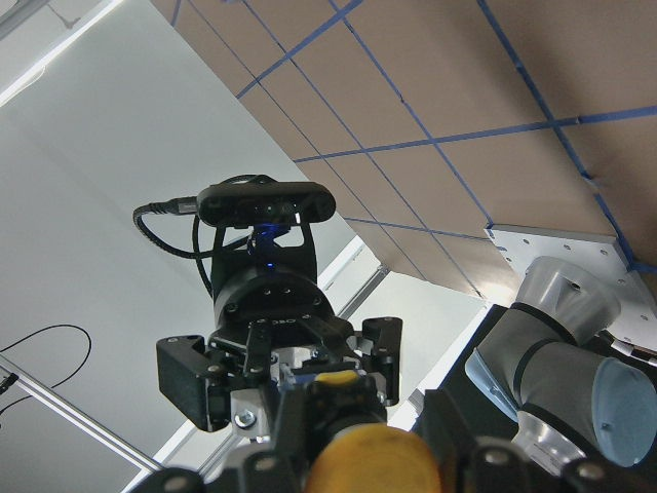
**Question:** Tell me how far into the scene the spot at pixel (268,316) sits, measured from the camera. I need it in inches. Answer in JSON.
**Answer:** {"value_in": 11.0}

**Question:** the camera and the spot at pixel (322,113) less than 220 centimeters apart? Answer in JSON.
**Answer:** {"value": true}

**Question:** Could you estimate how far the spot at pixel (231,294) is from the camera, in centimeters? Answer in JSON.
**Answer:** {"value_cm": 28.4}

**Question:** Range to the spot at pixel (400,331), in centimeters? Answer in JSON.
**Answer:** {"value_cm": 26.0}

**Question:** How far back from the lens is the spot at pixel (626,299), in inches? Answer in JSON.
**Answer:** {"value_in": 27.8}

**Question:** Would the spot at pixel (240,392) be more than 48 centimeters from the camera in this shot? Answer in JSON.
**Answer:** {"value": false}

